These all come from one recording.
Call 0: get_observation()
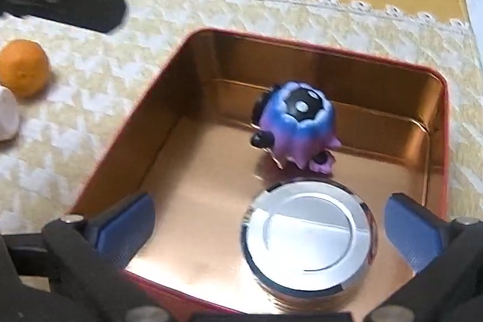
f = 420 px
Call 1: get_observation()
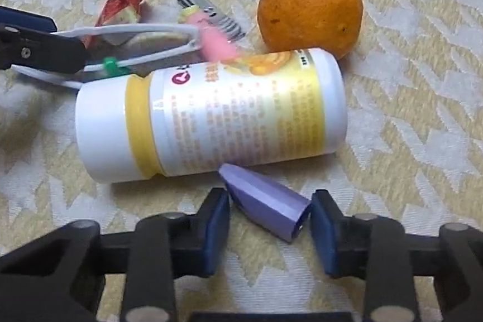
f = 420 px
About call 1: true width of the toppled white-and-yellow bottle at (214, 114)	4.2 centimeters.
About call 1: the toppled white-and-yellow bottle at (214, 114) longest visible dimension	10.7 centimeters.
